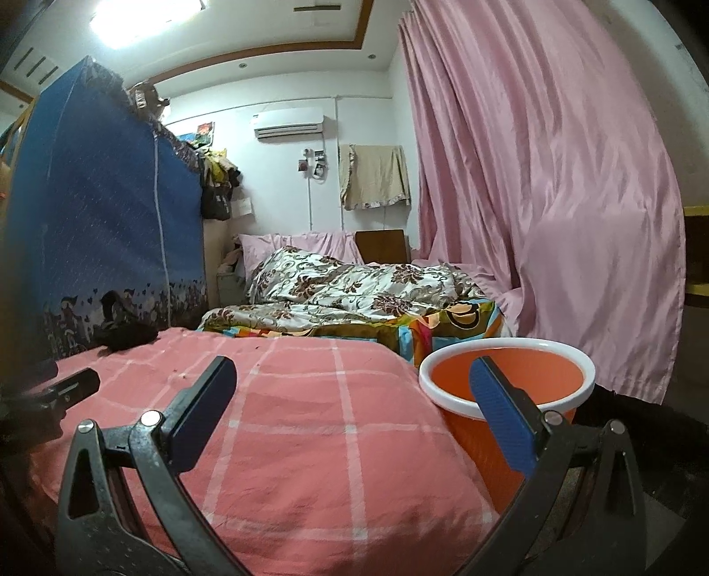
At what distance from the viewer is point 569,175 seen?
540 millimetres

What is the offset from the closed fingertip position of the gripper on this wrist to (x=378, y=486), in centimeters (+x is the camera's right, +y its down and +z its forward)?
(2.1, 11.7, 3.1)

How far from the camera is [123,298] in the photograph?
0.910 meters

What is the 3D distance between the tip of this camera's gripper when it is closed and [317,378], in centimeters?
20.0

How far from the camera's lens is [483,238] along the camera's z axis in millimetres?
1280

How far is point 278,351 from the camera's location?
1.324ft

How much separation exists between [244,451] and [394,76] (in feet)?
12.106

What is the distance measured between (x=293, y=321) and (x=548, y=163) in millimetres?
1081

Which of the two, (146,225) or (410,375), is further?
(146,225)

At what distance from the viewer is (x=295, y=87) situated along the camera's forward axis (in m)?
2.797

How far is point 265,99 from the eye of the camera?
9.088 ft

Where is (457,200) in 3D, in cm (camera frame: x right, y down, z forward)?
(72.7, -54.5, 167.1)

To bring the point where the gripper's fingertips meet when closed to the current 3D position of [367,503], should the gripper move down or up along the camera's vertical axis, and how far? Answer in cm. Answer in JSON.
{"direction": "down", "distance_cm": 12.2}

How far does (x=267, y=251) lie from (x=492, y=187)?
2037mm

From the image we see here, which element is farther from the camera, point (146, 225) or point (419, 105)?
point (419, 105)

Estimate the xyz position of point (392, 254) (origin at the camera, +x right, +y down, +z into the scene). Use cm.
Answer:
(46.1, -28.2, 285.2)

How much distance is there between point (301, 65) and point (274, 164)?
149.4cm

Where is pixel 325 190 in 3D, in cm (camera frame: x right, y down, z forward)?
(-26.3, -100.8, 290.0)

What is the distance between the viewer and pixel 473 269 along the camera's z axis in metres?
1.387

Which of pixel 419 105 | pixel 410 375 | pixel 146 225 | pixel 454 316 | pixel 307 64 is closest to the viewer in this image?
pixel 410 375

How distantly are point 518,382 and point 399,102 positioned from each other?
3.216 metres

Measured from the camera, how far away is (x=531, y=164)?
0.769 meters

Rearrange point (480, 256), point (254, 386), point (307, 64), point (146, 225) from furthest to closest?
point (307, 64) → point (480, 256) → point (146, 225) → point (254, 386)

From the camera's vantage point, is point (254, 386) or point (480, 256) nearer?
point (254, 386)

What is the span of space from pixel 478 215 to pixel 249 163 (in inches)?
101.33

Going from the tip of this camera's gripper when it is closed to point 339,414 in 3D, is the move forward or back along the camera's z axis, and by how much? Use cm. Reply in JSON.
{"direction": "forward", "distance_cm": 11.1}

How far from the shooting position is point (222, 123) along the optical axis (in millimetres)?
2727
